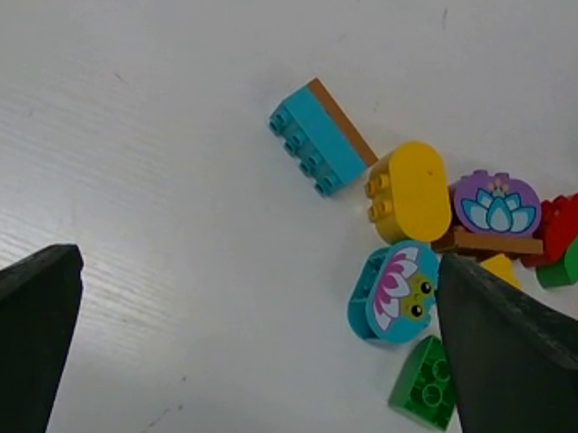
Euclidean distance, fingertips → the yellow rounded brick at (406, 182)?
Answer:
0.264 m
